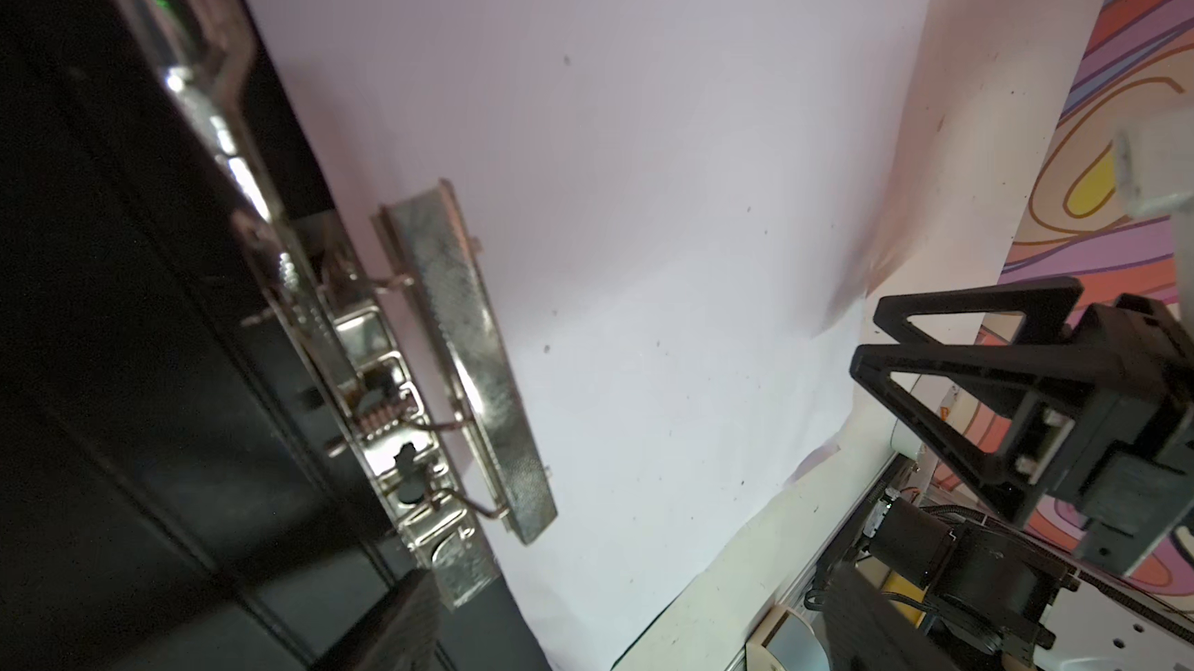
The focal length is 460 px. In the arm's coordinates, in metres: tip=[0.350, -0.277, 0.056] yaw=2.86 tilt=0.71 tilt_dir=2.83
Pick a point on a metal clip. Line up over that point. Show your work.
Metal clip: at (459, 359)
Spot straight below the gripper: (514, 485)
Error right in the picture ≈ -0.016 m
Error up in the picture ≈ 0.052 m
Picture right, in the arm's axes = (cos(yaw), sin(yaw)) = (cos(2.86), sin(2.86)) = (-0.961, 0.278)
Picture up, in the arm's axes = (-sin(yaw), cos(yaw)) = (-0.278, -0.961)
Move = error right * picture right + error up * picture up = -0.016 * (-0.961, 0.278) + 0.052 * (-0.278, -0.961) = (0.001, -0.054) m
Target = tip + move = (0.350, -0.277) + (0.001, -0.054) = (0.351, -0.331) m
Distance to move = sqrt(0.001^2 + (-0.054)^2) = 0.054 m
Lined up already (within 0.02 m)? 0.054 >= 0.02, so no
